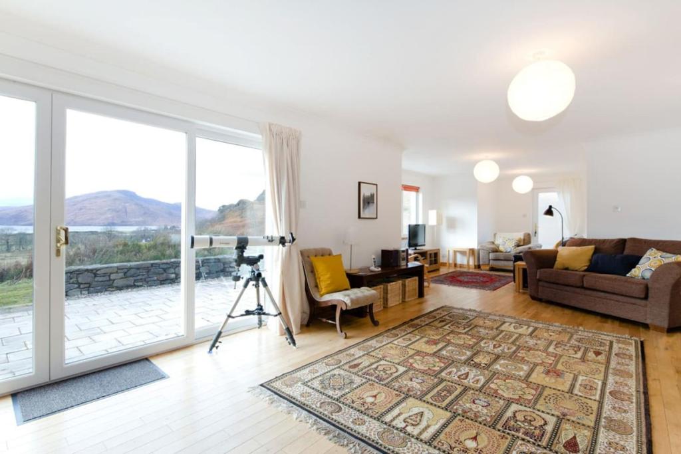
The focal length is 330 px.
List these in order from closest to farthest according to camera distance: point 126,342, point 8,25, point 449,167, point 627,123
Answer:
point 8,25, point 126,342, point 627,123, point 449,167

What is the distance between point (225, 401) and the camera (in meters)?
2.17

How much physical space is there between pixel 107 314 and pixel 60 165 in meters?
1.24

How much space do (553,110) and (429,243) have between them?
22.3 feet

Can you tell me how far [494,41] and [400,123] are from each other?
2.04 metres

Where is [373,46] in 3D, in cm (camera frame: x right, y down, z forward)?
(24, -133, 242)

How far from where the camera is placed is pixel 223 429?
188cm

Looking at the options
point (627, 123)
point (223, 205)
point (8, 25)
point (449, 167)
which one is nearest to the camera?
point (8, 25)

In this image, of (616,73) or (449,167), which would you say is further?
(449,167)

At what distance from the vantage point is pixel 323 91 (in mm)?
3270

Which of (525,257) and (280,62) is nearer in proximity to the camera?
(280,62)

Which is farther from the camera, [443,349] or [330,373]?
[443,349]

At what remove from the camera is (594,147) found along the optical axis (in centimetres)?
519

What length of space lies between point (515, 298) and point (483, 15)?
4284 mm

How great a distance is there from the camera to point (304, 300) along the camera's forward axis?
3.86 metres

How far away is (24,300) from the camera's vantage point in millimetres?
2316

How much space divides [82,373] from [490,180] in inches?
210

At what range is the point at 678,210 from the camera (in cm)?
456

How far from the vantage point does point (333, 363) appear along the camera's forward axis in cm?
272

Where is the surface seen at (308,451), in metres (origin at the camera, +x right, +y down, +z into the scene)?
(-0.17, 1.16, 1.70)

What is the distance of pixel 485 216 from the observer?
8.85 metres

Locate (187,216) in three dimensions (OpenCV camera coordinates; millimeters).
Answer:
(-1442, -101, 3102)

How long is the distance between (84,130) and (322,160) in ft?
7.90
